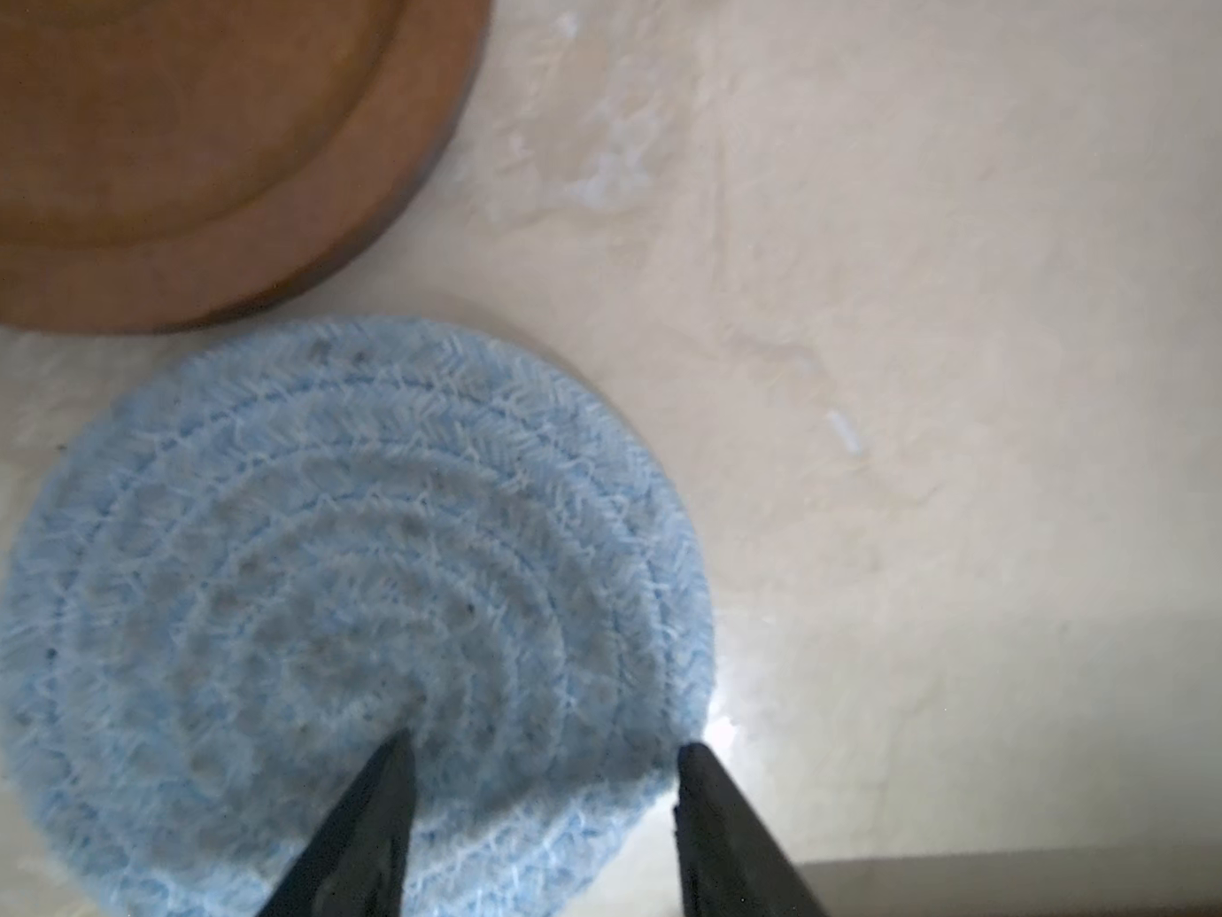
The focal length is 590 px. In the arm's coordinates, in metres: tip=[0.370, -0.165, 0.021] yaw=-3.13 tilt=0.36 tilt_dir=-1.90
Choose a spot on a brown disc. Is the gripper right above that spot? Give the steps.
Brown disc: pixel (66, 127)
Going straight down, the gripper lands at: (538, 779)
Error right in the picture ≈ -0.059 m
Error up in the picture ≈ 0.089 m
Picture right, in the arm's axes = (cos(yaw), sin(yaw)) = (cos(-3.13), sin(-3.13)) = (-1.000, -0.012)
Picture up, in the arm's axes = (-sin(yaw), cos(yaw)) = (0.012, -1.000)
Move = error right · picture right + error up · picture up = -0.059 · (-1.000, -0.012) + 0.089 · (0.012, -1.000) = (0.060, -0.088) m
Target = tip + move = (0.370, -0.165) + (0.060, -0.088) = (0.430, -0.253) m
Length of the move = √(0.060² + (-0.088)²) = 0.107 m
Lined up (within 0.02 m)? 0.107 ≥ 0.02, so no
